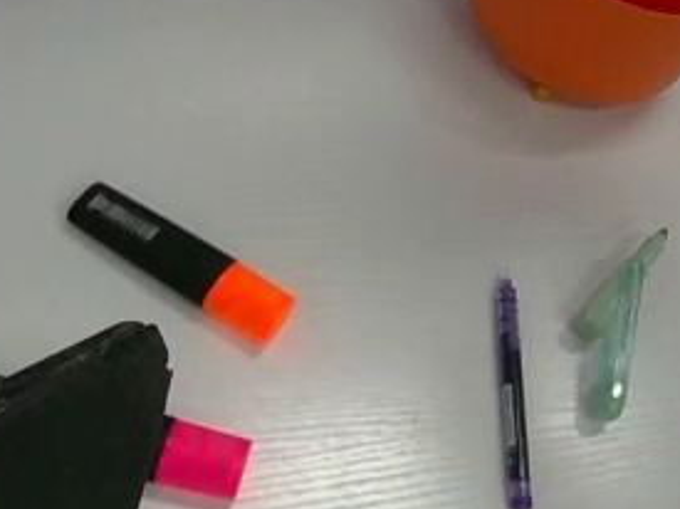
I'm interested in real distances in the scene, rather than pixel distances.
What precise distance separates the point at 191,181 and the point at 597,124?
0.764ft

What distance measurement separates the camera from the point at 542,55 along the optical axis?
0.517 meters

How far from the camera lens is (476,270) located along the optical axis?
0.476 metres

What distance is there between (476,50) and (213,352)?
0.795 feet

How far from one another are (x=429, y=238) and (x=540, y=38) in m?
0.129

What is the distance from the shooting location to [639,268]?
19.02 inches

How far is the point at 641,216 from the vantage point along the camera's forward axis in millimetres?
517

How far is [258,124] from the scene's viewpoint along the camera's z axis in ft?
1.618

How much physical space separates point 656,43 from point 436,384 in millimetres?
213

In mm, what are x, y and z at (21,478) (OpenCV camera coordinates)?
(-34, 24, 112)

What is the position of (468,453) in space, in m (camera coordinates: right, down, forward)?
(0.057, 0.088, 0.426)

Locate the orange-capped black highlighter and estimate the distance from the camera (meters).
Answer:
(179,265), 0.430 meters

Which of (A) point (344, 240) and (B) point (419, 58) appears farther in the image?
(B) point (419, 58)

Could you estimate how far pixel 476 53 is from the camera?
55.2cm

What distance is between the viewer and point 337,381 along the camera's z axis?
0.432m

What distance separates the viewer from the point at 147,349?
0.494ft

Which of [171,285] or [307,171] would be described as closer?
[171,285]
